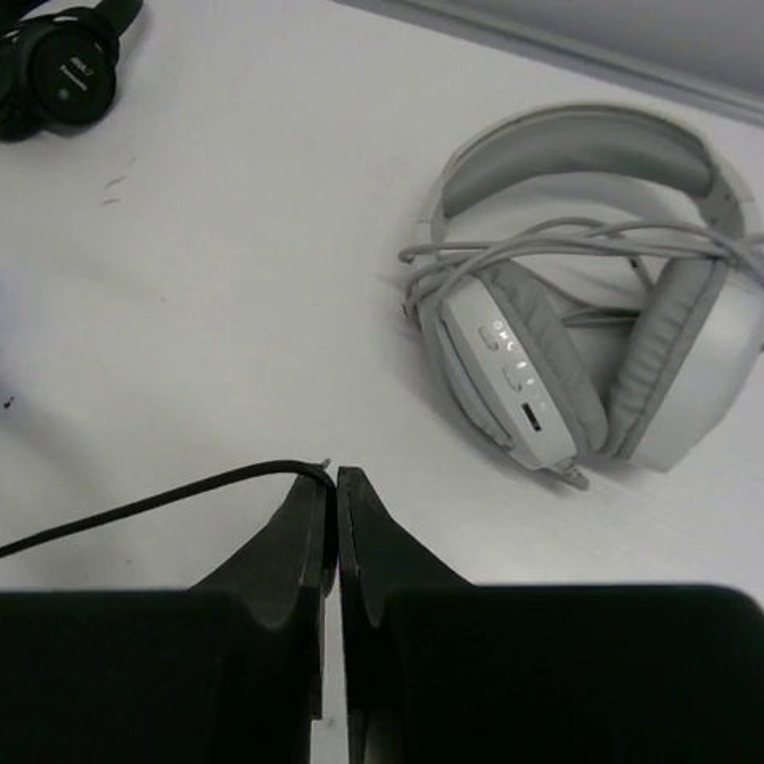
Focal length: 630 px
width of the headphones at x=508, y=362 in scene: 0.20 m.
